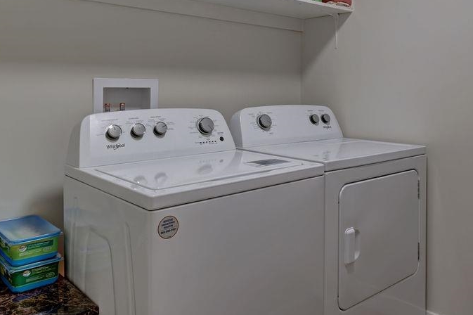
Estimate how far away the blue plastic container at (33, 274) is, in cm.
139.2
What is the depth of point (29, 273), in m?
1.35
